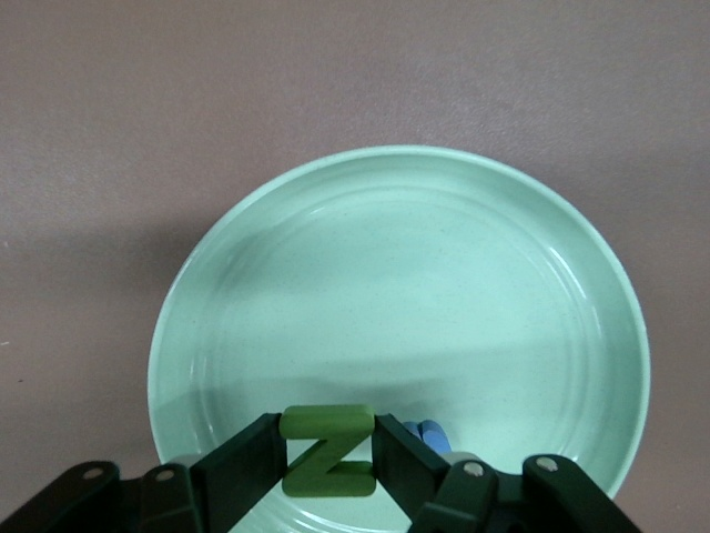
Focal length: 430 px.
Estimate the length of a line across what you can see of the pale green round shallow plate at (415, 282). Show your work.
Physical span ≈ 18.0 cm
Edge pixels: (169, 293), (645, 330)
Span in the image = √((645 − 169)² + (330 − 293)²) = 477 px
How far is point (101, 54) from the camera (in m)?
0.170
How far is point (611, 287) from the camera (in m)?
0.164
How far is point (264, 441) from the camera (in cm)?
13.5
